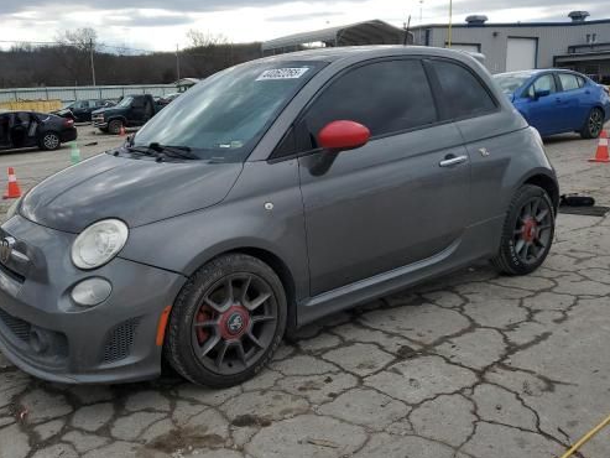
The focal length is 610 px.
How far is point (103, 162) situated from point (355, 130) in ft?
4.93

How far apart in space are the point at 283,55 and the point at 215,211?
1.65 m

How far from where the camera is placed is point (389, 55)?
12.9 feet

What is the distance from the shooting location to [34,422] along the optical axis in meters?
2.88

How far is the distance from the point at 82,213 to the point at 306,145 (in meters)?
1.25

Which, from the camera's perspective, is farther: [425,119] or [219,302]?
[425,119]

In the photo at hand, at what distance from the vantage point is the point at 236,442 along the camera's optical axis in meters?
2.69

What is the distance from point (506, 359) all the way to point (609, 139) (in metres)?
12.2

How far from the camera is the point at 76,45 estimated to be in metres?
72.1

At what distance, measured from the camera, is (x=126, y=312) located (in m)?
2.73

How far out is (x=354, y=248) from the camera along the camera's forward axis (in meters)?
3.53

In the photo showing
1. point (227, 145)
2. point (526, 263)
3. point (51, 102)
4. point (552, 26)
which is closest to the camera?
point (227, 145)

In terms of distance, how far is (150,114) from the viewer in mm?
25116

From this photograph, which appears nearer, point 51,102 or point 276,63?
point 276,63

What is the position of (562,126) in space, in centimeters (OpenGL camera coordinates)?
(521, 207, -1266)

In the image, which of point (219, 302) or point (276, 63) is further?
point (276, 63)

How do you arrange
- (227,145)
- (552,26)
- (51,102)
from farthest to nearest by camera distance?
1. (552,26)
2. (51,102)
3. (227,145)

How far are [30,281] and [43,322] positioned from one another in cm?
24

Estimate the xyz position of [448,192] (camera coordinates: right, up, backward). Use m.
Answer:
(0.92, 0.24, -3.99)

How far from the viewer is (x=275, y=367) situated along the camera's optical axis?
3382 mm

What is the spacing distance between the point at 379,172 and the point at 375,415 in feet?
4.64

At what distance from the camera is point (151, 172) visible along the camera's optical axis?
318 centimetres

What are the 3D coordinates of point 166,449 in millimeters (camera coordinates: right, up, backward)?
(-605, -964, -2638)
